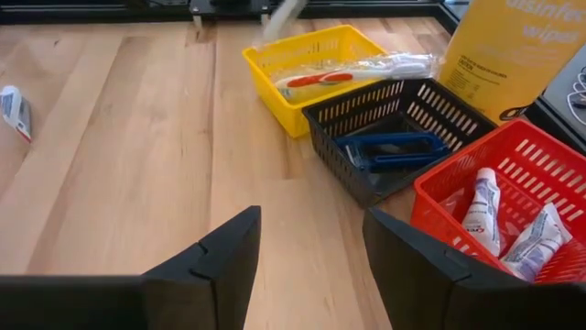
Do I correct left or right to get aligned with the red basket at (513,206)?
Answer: In this image, the red basket at (513,206) sits on the gripper's right.
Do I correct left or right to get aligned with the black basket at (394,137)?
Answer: In this image, the black basket at (394,137) sits on the gripper's right.
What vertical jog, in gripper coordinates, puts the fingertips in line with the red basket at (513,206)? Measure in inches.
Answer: The up/down move of the end effector in its own frame that lines it up with the red basket at (513,206) is 3.1 in down.
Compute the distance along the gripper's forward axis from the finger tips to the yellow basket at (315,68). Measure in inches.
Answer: Counting only the direction the gripper points, the yellow basket at (315,68) is ahead of the jaw tips by 10.1 in.
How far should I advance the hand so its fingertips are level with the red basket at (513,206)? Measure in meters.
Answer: Moving straight along its axis, the tool tip reaches the level of the red basket at (513,206) after 0.153 m.
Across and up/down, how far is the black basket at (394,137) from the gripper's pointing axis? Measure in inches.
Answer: Aligning the claw with the black basket at (394,137) in the tool frame takes 3.8 in right and 1.0 in down.
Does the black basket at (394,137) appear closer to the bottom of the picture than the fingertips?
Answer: No.
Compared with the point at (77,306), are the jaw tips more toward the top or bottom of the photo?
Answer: The jaw tips are nearer the top of the photo than the point at (77,306).
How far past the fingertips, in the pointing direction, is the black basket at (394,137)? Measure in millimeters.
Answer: The forward distance from the fingertips along the gripper's pointing direction to the black basket at (394,137) is 205 mm.
